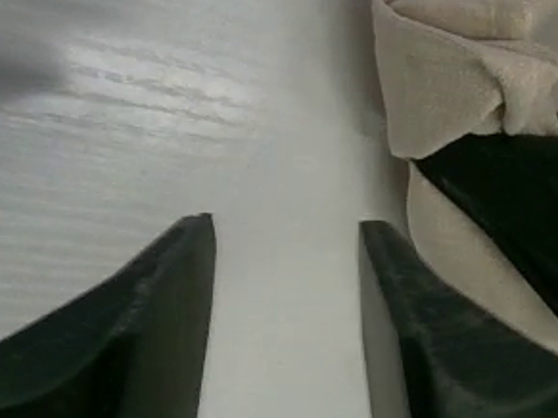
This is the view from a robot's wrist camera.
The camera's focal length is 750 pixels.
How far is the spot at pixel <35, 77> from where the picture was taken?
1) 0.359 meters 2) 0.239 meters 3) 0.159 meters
3
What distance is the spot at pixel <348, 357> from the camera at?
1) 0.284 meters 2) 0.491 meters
1
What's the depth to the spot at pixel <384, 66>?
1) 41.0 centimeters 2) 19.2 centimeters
2
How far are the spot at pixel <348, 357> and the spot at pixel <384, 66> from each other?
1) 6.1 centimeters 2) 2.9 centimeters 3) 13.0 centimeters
3
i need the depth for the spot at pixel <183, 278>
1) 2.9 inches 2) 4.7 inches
2
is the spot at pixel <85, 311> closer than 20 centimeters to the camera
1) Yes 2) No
1
